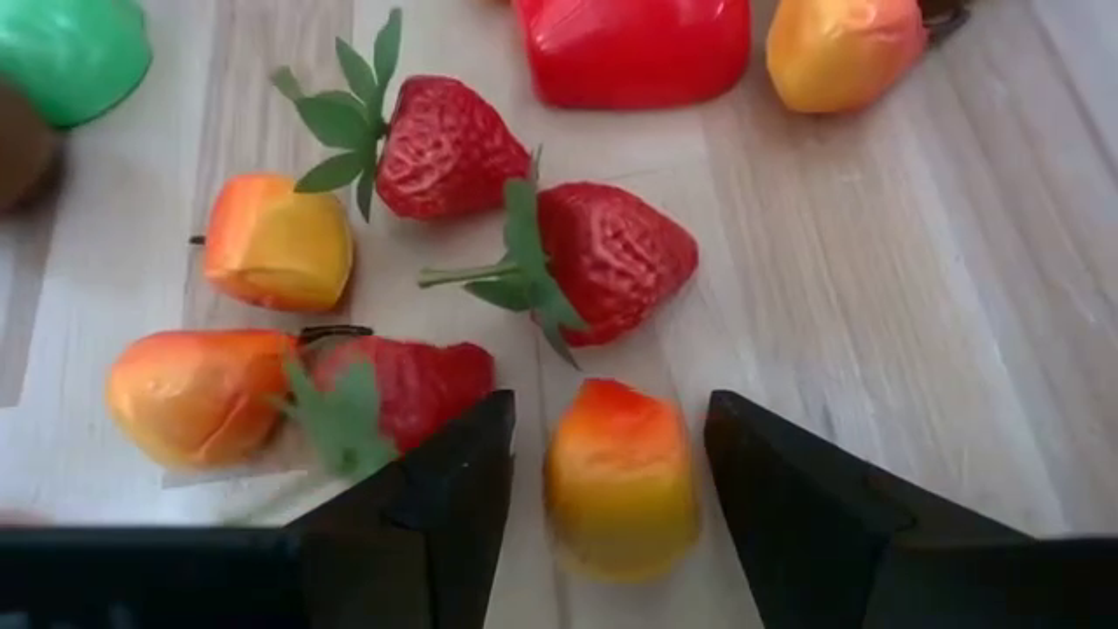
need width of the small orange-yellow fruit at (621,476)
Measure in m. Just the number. 0.024
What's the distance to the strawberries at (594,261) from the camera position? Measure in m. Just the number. 0.097
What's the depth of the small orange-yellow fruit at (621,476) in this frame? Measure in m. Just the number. 0.087
